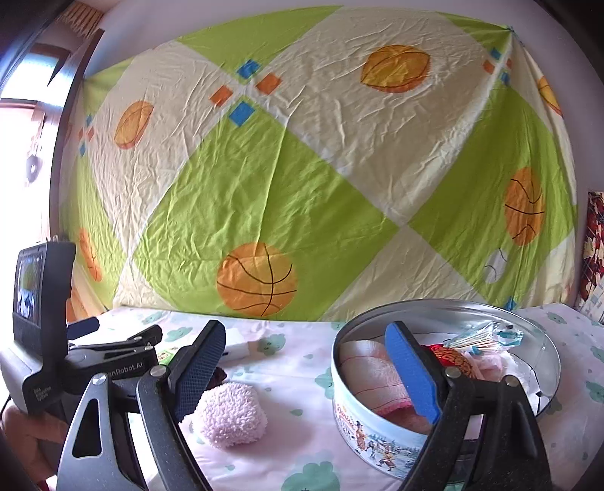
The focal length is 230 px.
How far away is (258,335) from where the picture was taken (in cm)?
38.6

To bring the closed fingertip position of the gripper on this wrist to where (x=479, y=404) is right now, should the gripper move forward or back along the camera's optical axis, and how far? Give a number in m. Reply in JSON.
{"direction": "back", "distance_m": 0.077}

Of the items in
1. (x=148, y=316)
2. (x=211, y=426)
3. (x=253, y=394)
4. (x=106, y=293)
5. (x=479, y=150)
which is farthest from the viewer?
(x=106, y=293)

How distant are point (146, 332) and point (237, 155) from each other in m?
0.301

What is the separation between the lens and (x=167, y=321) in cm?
43.4

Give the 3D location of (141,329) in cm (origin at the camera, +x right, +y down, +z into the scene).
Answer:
(-34.2, 14.5, 38.2)

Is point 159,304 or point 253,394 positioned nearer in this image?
point 253,394

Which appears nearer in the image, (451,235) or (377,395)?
(377,395)

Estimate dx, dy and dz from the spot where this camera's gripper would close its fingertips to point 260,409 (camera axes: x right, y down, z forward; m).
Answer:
(-0.043, 0.107, 0.058)

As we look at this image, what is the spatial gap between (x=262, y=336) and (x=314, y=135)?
34.4cm

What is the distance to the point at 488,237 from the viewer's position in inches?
13.31

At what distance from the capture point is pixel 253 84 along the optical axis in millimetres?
316

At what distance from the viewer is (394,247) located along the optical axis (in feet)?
1.209

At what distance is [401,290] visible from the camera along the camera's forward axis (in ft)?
1.291

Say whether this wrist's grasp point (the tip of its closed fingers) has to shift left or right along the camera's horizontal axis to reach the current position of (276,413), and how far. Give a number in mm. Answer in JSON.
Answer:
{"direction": "left", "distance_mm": 31}

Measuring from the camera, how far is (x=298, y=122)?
0.325 meters

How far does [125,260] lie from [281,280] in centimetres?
39.3

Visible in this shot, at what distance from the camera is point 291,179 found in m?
0.346

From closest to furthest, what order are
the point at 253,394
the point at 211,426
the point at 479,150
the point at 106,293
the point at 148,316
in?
the point at 211,426 < the point at 253,394 < the point at 479,150 < the point at 148,316 < the point at 106,293

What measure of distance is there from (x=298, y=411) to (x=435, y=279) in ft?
1.063

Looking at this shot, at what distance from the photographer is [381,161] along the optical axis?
324 millimetres

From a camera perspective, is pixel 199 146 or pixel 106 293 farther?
pixel 106 293

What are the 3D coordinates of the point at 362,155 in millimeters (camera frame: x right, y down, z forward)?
(90, -161, 324)

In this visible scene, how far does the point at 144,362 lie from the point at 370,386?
193mm

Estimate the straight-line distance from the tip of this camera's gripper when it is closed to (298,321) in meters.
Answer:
0.307

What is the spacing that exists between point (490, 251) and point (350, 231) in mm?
288

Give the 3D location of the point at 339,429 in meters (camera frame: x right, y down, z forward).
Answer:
(0.034, 0.165, 0.181)
